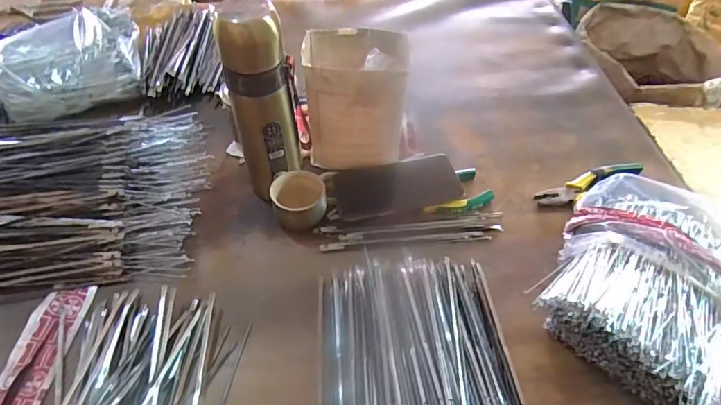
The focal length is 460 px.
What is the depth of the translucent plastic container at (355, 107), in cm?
56.7
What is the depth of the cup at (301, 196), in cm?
54.1
